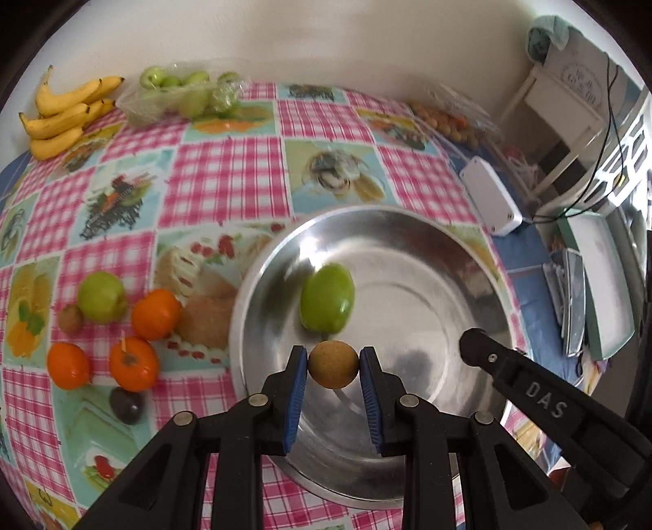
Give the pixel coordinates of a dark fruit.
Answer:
[127, 404]

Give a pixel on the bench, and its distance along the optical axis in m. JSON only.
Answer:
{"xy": [228, 171], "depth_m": 0.218}

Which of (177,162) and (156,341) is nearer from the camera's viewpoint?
(156,341)

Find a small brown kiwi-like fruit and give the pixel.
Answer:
(71,318)

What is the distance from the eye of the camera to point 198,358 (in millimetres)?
151

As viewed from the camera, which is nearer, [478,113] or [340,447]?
[340,447]

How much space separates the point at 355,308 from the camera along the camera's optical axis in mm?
194

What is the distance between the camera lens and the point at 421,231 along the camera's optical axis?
21.3cm

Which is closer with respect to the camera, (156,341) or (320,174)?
(156,341)

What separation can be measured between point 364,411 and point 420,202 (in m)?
0.23

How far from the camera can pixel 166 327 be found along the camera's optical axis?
133 millimetres

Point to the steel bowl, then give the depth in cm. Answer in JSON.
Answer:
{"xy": [456, 261], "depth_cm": 21.5}

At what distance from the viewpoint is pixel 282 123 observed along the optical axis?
264 mm

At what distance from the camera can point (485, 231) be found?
0.28 meters

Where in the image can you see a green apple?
(100,295)

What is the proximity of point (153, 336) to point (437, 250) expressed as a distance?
24.1 centimetres

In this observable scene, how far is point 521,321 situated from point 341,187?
0.865ft

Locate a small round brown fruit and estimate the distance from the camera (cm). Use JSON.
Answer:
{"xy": [333, 363], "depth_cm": 11.1}

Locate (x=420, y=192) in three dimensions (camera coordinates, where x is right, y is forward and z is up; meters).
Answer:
(0.109, 0.274, 0.115)

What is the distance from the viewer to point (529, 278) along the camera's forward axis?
276 mm

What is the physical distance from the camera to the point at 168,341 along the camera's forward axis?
14.9 cm

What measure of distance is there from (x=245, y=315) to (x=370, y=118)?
0.36m

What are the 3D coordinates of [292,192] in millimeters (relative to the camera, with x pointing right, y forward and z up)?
(-36, 226, 91)
